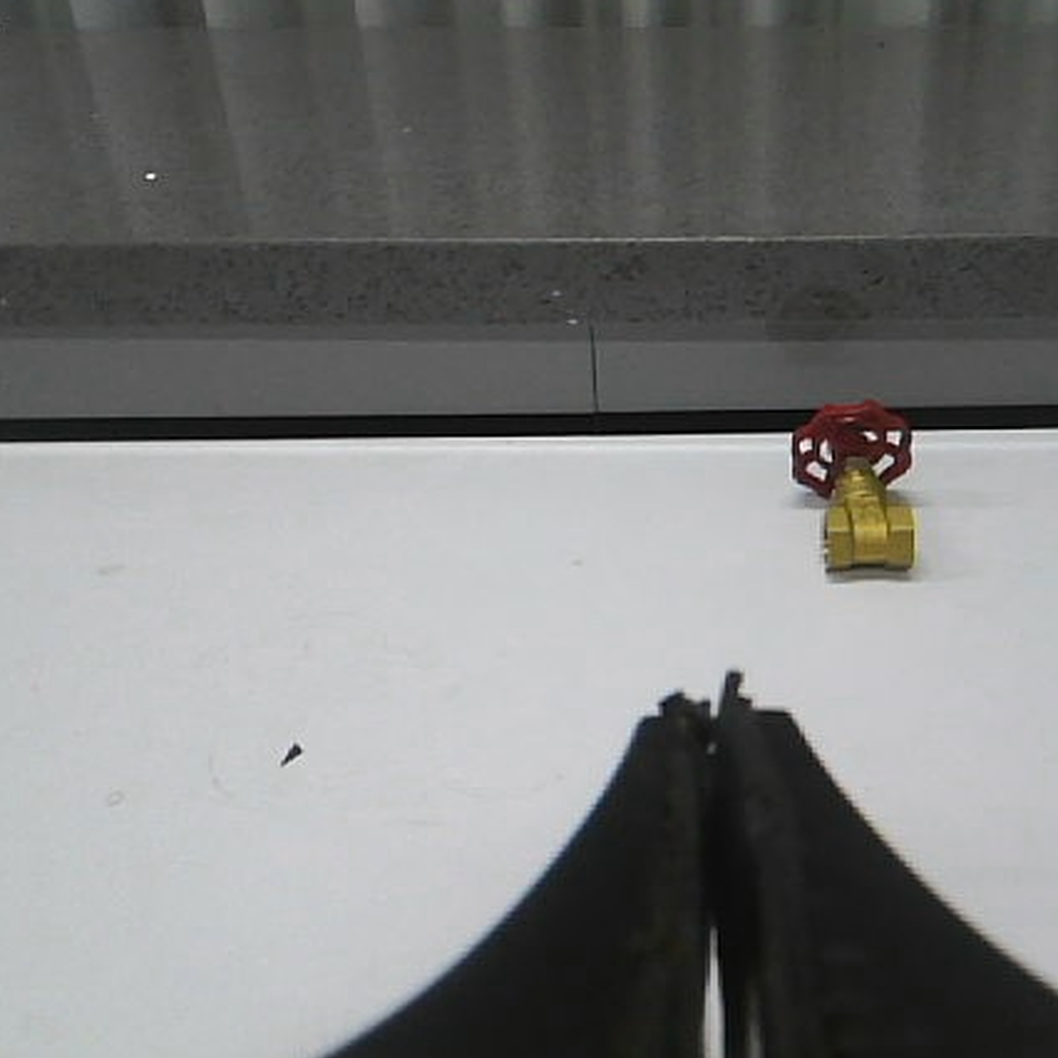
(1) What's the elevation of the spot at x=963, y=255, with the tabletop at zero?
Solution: 0.085 m.
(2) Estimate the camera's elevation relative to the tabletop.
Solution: 0.258 m.
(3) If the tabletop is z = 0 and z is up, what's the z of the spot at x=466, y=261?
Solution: 0.085 m.
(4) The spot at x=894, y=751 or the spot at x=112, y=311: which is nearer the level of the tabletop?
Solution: The spot at x=894, y=751.
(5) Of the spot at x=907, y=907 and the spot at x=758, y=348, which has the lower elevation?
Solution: The spot at x=758, y=348.
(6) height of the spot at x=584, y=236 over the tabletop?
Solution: 0.094 m.
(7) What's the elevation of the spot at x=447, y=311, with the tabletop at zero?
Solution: 0.062 m.
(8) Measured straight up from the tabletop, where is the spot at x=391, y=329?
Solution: 0.052 m.
